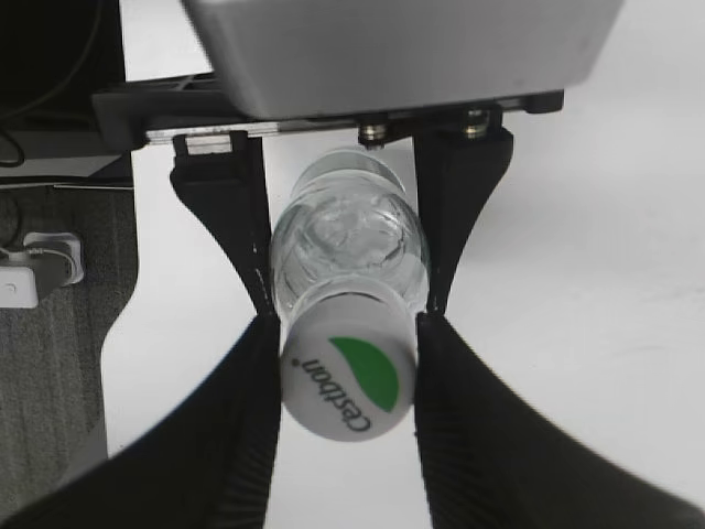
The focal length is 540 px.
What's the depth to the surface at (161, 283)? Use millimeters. 294 mm
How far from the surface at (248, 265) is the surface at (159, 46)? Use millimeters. 146 mm
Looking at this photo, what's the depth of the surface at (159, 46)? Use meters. 0.260 m
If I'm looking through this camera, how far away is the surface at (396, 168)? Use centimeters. 27.8 cm
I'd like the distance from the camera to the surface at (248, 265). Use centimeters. 17.3 cm
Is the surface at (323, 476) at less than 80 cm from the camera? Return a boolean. True
